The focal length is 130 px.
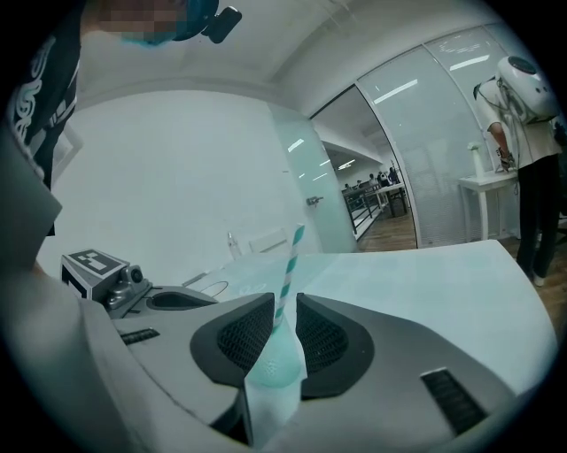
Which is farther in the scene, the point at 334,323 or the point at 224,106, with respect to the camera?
the point at 224,106

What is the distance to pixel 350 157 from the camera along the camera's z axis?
287.9cm

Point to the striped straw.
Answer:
[287,276]

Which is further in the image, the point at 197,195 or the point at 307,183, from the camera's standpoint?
the point at 307,183

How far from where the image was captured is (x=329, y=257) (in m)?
0.444

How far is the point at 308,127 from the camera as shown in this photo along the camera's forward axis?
1.703 m

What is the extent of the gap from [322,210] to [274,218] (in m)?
0.666

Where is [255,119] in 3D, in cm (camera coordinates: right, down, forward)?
(-31.1, -116.1, 122.0)

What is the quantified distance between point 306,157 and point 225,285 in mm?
1672

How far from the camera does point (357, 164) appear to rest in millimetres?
2937

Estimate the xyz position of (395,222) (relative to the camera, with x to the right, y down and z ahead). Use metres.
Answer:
(2.409, -0.060, 2.411)

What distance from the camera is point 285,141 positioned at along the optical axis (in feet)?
4.581

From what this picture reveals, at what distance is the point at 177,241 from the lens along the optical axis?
2.364 ft

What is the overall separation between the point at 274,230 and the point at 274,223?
0.204ft

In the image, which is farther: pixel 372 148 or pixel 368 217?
pixel 368 217

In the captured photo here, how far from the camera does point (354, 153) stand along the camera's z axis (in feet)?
8.542

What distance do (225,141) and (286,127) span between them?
841mm

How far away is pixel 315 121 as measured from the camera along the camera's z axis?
1983 millimetres
